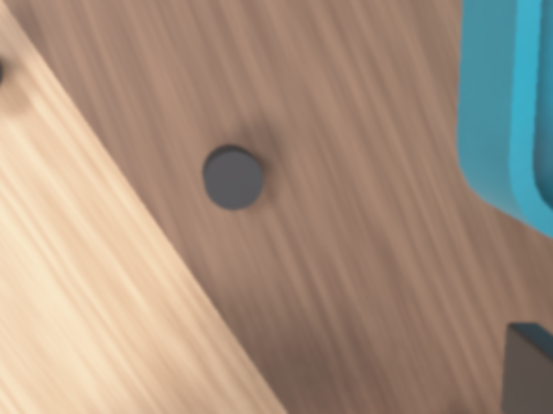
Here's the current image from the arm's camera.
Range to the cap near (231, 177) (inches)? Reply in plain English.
From the lens, the cap near (231, 177) is about 8.8 in away.
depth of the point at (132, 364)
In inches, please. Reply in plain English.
From the viewpoint of this photo, the point at (132, 364) is 9.8 in away.
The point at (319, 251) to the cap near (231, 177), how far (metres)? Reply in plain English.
A straight line from the point at (319, 251) to the cap near (231, 177) would be 0.041 m long.
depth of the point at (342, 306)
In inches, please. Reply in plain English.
The estimated depth of the point at (342, 306) from the camera is 9.9 in.
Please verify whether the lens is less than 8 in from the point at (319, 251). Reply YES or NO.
NO
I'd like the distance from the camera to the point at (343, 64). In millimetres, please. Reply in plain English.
The point at (343, 64) sits 236 mm from the camera.
